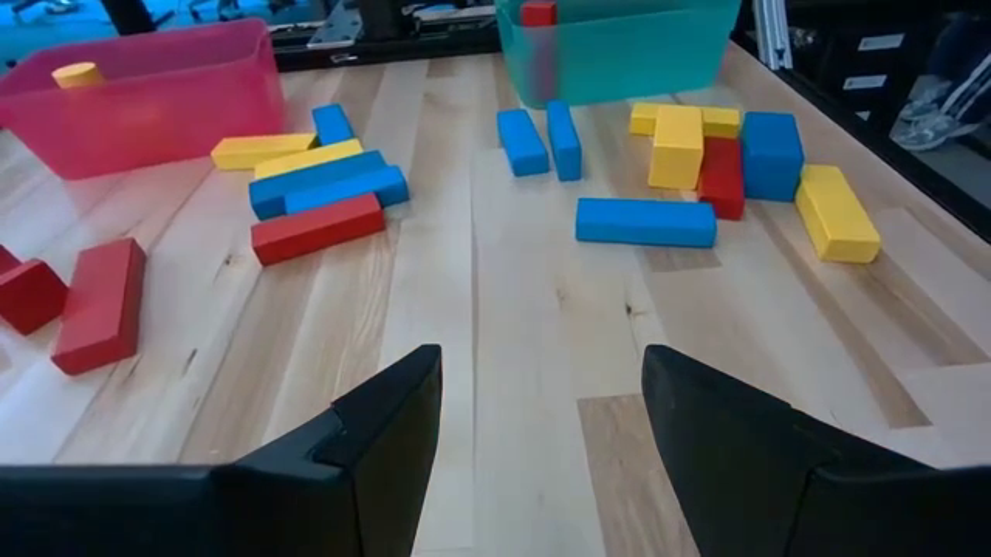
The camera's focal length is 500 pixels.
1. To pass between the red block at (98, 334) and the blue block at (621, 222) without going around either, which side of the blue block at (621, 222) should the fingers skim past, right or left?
left
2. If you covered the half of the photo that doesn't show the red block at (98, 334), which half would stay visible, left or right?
left
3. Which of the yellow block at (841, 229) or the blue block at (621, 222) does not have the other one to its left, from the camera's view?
the blue block
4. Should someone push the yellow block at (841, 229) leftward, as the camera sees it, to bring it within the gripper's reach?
yes
